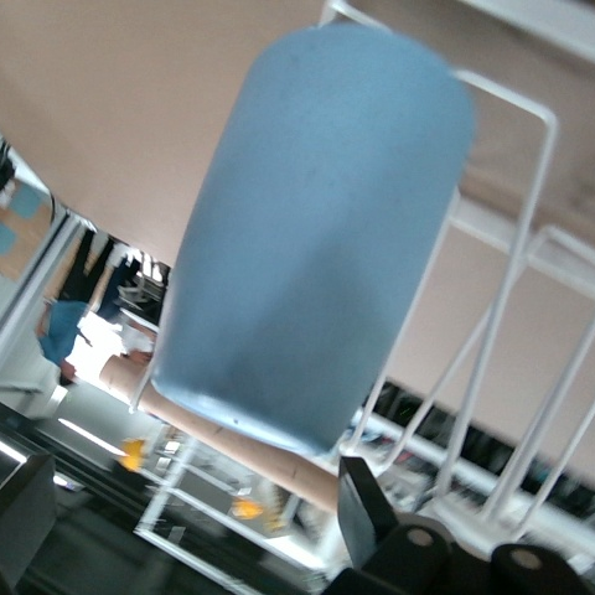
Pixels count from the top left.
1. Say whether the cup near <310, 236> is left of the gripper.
no
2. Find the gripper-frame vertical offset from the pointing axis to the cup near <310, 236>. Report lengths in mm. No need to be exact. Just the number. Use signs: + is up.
82
